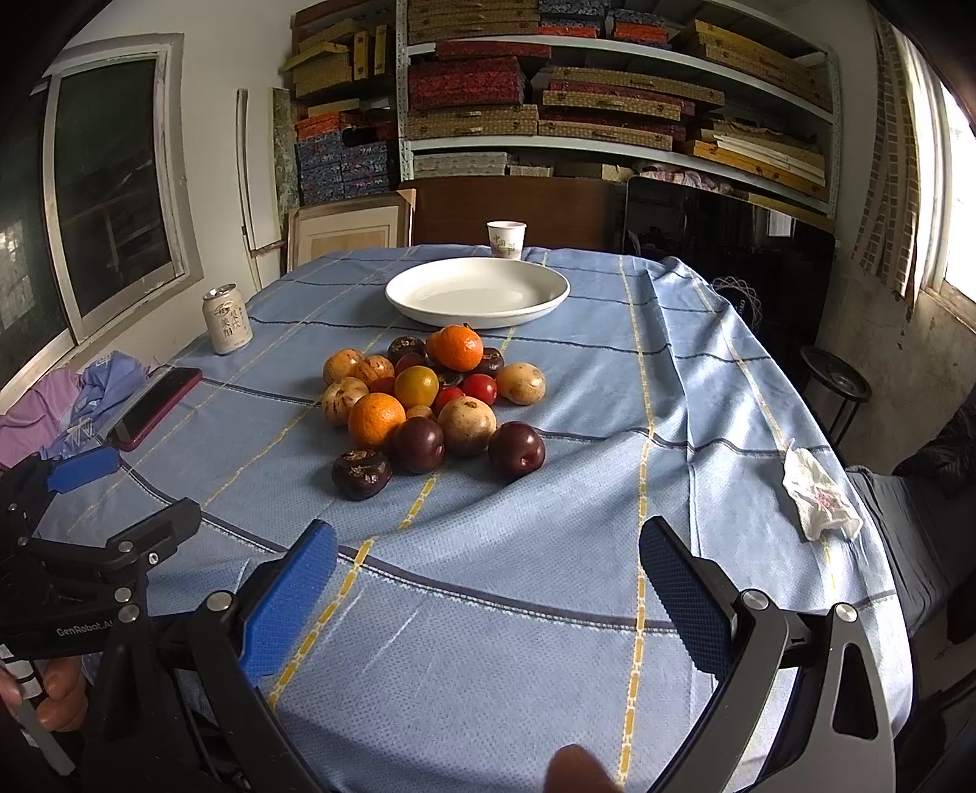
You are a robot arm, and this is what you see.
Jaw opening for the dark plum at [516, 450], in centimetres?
roughly 3.9 centimetres
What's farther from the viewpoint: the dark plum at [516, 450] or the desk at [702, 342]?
The farther one is the desk.
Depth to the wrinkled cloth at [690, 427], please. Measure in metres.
Maybe 0.307 metres.
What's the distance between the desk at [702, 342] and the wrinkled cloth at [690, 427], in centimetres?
That's roughly 19.3 centimetres.
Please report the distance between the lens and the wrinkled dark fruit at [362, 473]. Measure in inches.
The camera is 9.3 inches from the wrinkled dark fruit at [362, 473].
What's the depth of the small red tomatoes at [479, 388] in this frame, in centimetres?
That's 32.5 centimetres.
